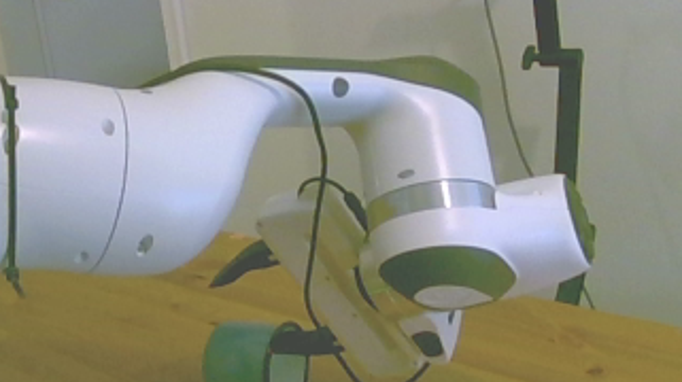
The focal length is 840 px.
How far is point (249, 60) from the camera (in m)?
0.533
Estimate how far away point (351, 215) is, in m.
0.703
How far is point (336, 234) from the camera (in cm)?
70.1
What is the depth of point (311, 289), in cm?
74.6
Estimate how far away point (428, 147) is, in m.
0.577
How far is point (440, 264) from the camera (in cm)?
55.0
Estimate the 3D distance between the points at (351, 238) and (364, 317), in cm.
8.3
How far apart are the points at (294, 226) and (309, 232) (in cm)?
1.4
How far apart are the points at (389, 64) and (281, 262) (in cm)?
23.9
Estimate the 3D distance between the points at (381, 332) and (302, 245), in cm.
10.7
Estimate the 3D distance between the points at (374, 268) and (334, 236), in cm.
12.3
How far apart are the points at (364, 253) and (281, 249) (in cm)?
7.9
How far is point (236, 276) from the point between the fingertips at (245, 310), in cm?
5.5
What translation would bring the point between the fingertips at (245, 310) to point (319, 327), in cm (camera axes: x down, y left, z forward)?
0.9, -7.0, -3.0
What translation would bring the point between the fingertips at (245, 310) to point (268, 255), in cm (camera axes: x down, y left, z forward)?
-6.6, -2.0, -6.9
